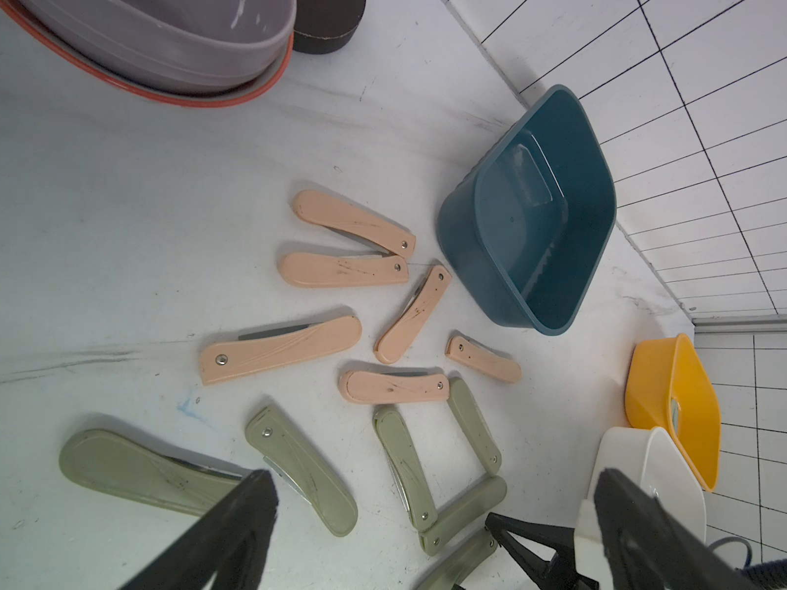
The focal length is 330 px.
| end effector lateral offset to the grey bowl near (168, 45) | left 4 inches |
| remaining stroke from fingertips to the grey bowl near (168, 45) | 4 inches |
